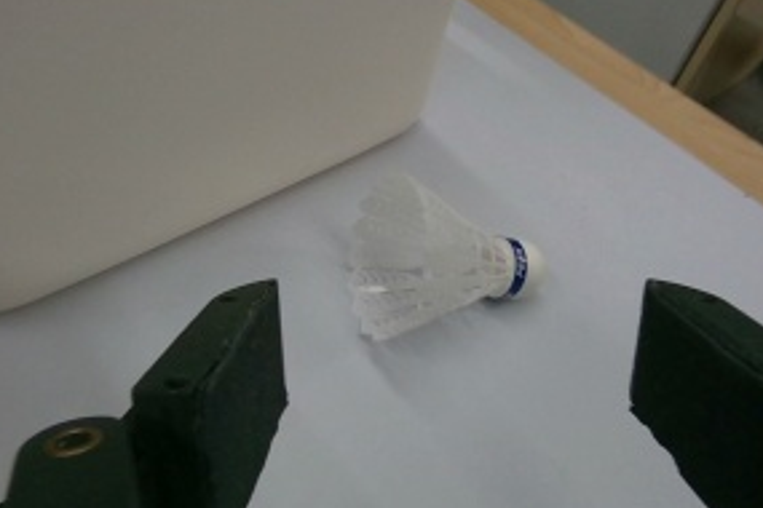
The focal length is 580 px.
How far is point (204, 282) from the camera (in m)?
0.239
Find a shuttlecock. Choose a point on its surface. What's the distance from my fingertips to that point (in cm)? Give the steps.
Where the fingertips would meet: pixel (454, 316), depth ≈ 11.2 cm
Shuttlecock: pixel (440, 260), depth ≈ 23.0 cm
Ahead = object depth - fingertip depth = 23.0 - 11.2 = 11.8 cm
Right of the fingertips ≈ 0.4 cm
Down from the fingertips ≈ -1.5 cm
Total distance = √(ahead² + right² + down²) = √(11.8² + 0.4² + (-1.5)²) = 11.9 cm
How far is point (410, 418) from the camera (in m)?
0.217
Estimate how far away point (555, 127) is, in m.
0.345
